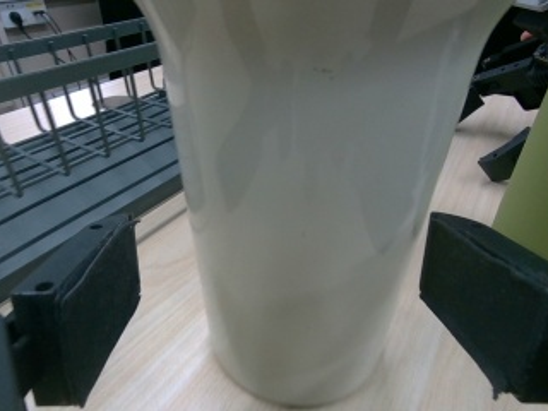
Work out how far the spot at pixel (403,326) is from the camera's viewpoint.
around 0.176 m

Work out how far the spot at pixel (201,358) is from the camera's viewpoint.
around 0.159 m

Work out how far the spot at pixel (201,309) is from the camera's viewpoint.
around 0.182 m

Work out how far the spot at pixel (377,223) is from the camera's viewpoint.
around 0.098 m

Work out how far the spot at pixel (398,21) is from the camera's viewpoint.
around 0.069 m

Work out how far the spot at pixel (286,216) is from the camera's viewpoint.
around 0.094 m

